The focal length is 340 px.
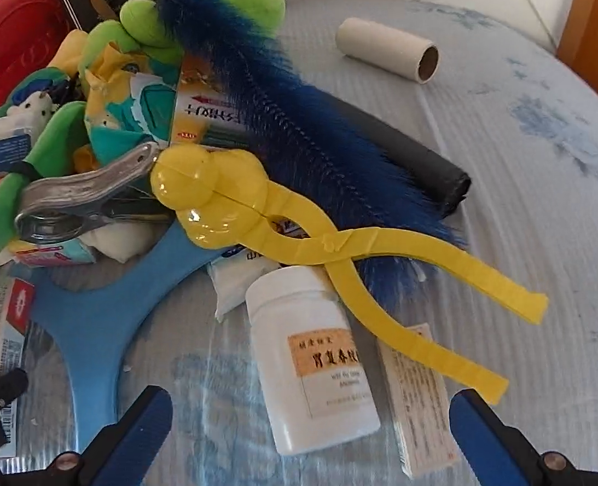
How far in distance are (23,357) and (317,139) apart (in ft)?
0.863

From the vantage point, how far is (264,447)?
14.3 cm

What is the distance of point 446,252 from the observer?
0.436 ft

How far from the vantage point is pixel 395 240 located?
0.140 metres

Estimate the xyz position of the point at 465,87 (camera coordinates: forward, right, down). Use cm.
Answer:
(28.3, 16.3, -16.2)

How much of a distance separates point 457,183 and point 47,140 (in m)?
0.253

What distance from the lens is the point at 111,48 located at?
198 millimetres

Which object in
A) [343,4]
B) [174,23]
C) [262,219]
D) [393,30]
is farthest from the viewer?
[343,4]

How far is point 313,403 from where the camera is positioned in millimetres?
116

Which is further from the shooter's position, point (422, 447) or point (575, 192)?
point (575, 192)

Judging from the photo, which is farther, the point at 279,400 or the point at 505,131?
the point at 505,131

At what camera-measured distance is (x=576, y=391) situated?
13.2cm

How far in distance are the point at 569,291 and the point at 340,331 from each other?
16.2 cm

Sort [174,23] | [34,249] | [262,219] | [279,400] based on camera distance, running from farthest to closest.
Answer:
[174,23] > [34,249] > [262,219] > [279,400]

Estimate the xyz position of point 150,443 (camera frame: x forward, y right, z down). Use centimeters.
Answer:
(8.3, -4.7, 6.0)

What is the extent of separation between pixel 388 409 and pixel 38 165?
0.245 m

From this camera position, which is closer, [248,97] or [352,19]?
[248,97]

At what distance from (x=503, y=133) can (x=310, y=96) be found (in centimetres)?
17.8

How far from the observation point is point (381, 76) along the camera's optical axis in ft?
0.972

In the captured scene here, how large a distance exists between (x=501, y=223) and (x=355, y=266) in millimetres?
123

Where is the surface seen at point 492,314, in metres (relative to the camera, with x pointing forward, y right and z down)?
(0.165, 0.110, 0.037)

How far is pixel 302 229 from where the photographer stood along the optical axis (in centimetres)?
15.5

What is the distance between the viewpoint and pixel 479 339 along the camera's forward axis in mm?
159
